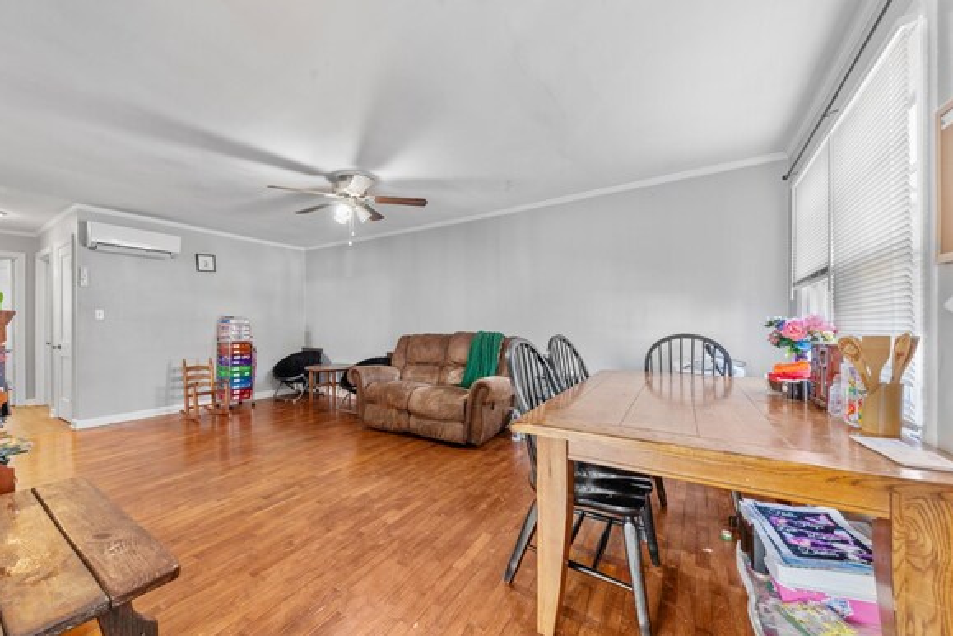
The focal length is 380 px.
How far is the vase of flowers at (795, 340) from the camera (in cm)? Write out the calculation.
Opposite edges: (767, 339), (835, 335)
Real span ≈ 28.0 cm
Span in pixels = √((835 - 767)² + (339 - 335)²) = 68 px
Depth = focal length × real span / span in pixels = 380 × 28.0 / 68 = 156.5 cm
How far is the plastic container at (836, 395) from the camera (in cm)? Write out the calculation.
Opposite edges: (838, 375), (838, 416)
Real span ≈ 13.8 cm
Span in pixels = 416 - 375 = 41 px
Depth = focal length × real span / span in pixels = 380 × 13.8 / 41 = 127.9 cm
